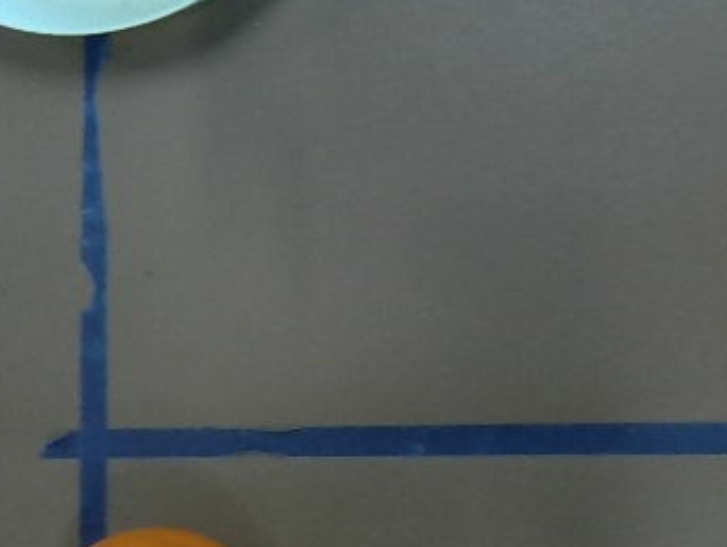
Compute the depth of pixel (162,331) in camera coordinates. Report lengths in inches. Approximately 13.4 inches.
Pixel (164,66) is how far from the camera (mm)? Estimated at 344 millimetres.
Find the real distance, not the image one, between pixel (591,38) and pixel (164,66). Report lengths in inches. Roughly 5.9 inches in a straight line.
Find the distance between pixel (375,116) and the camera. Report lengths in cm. I'd estimate 32.8 centimetres.
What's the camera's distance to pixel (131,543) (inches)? Somewhere near 11.9 inches.
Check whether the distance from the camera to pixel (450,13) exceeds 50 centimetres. No
